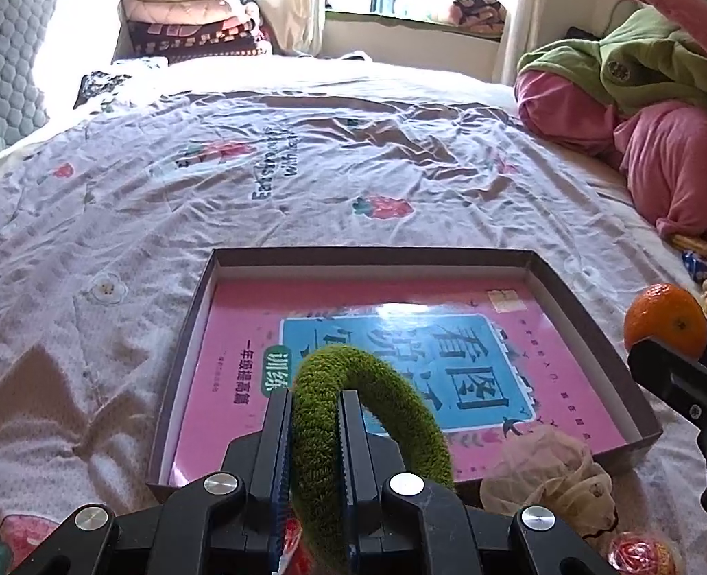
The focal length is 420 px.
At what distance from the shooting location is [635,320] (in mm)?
141

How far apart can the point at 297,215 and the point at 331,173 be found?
0.122 m

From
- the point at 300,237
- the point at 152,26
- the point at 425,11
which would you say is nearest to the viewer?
the point at 300,237

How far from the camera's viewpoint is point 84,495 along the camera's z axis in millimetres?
181

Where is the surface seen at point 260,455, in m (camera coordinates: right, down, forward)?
(-0.019, 0.035, 0.082)

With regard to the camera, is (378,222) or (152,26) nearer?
(378,222)

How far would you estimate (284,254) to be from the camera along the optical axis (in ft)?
1.176

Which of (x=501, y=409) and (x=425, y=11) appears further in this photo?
(x=425, y=11)

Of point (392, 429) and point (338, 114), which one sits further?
point (338, 114)

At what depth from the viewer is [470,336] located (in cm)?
32.1

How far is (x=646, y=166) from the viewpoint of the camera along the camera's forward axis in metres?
0.595

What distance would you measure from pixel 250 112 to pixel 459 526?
0.813 meters

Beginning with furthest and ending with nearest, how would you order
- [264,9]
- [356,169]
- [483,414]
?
[264,9] → [356,169] → [483,414]

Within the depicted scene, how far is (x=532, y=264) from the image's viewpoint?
0.383 metres

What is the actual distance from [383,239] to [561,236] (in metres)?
0.236

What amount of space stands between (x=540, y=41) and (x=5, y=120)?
3096 mm

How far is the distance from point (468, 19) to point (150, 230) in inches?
113.93

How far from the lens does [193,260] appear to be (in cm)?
37.4

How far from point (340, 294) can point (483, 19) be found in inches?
116.47

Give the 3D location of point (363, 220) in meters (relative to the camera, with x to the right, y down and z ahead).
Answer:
(0.012, -0.074, 0.466)

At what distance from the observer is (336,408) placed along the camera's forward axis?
0.110 metres

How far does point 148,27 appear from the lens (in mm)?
1408

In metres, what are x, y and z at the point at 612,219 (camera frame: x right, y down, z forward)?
(0.358, -0.093, 0.499)
